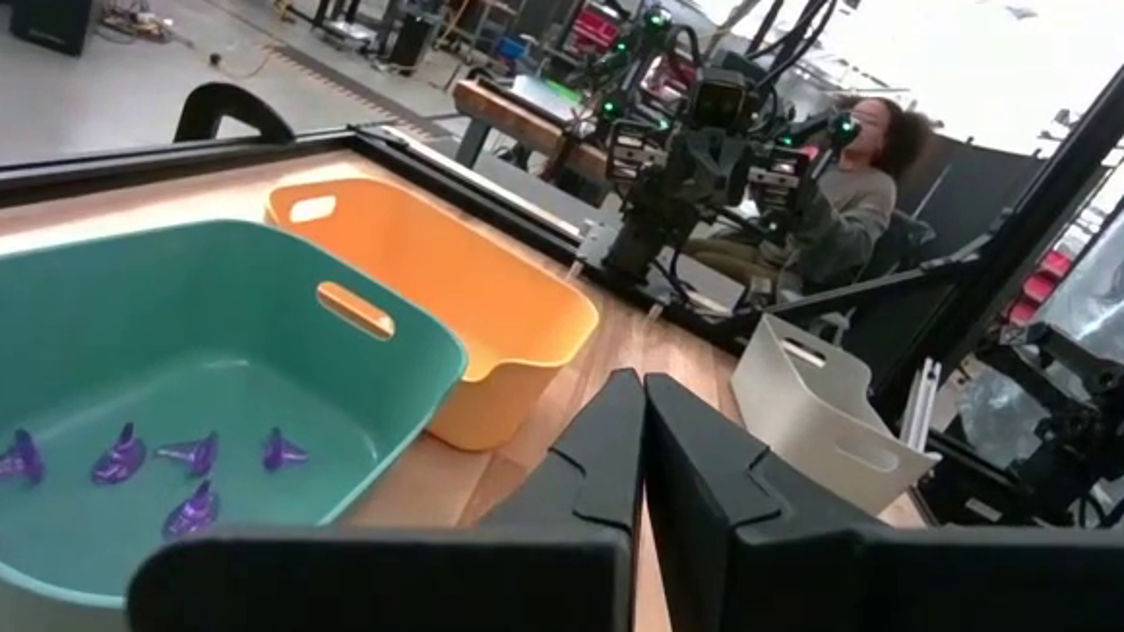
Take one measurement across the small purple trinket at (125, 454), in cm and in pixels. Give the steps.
True size ≈ 2.2 cm
Opposite edges: (103, 484), (138, 438)
Size in pixels = √((138 - 103)² + (484 - 438)²) = 58 px
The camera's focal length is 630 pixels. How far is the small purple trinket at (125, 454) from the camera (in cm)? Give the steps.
Depth = focal length · true size / size in pixels = 630 · 2.2 / 58 = 23.9 cm
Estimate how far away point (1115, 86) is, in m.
0.635
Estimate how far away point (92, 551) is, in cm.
21.9
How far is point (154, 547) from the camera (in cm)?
23.2
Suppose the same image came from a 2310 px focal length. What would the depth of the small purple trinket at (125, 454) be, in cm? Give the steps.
Depth = focal length · true size / size in pixels = 2310 · 2.2 / 58 = 87.6 cm
